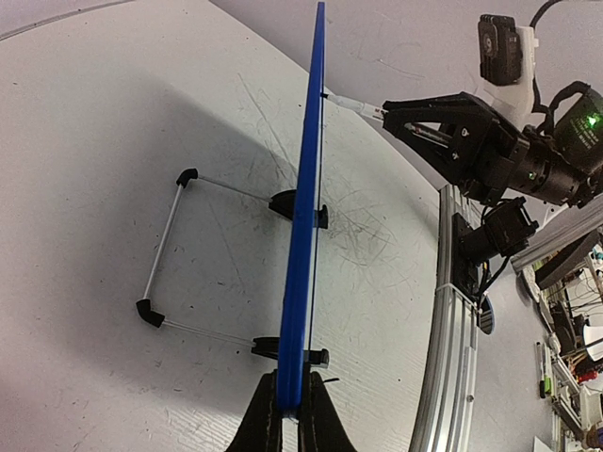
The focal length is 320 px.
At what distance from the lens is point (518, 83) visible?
0.610ft

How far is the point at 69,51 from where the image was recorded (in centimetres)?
30.4

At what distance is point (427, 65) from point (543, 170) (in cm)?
40.5

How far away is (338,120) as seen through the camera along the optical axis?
561 mm

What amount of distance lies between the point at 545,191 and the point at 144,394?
1.229 ft

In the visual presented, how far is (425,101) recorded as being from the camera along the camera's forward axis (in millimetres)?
233

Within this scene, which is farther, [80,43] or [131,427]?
[80,43]

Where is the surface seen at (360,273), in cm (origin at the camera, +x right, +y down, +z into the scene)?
(8.2, 6.6, 38.5)

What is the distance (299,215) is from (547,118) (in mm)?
264

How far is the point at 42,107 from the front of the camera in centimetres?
25.2

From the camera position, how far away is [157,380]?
205 millimetres

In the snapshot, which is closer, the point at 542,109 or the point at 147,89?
the point at 542,109

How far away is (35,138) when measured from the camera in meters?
0.234

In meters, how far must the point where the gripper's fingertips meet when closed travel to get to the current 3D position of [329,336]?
0.232

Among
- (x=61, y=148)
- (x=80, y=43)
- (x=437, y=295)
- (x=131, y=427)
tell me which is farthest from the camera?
(x=437, y=295)

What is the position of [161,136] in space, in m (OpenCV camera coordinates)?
(-0.145, -0.092, 0.324)

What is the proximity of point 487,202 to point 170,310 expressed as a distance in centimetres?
26.9

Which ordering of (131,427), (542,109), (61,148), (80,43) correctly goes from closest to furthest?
(131,427) < (542,109) < (61,148) < (80,43)

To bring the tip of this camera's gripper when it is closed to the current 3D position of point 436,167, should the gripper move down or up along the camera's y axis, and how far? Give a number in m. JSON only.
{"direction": "up", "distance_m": 0.095}

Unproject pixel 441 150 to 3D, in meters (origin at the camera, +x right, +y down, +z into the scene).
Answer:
(0.119, -0.056, 0.235)

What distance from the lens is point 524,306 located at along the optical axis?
667mm

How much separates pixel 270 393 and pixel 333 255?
11.92 inches

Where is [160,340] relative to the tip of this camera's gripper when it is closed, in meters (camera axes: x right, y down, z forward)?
(-0.104, 0.042, 0.130)

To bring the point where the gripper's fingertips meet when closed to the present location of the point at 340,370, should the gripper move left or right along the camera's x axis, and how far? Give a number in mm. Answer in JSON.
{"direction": "right", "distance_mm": 47}

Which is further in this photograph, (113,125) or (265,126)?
(265,126)

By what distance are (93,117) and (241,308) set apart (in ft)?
0.826

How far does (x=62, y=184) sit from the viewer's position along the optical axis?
0.235m
